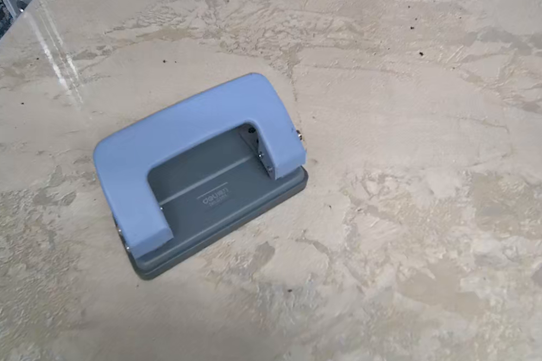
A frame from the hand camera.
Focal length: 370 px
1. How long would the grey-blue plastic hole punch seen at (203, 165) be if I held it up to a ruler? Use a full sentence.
The real-world length of the grey-blue plastic hole punch seen at (203, 165) comes to approximately 9.7 centimetres.
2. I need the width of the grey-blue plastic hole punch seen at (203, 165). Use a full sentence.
Edge to edge, the grey-blue plastic hole punch seen at (203, 165) spans 6.6 centimetres.
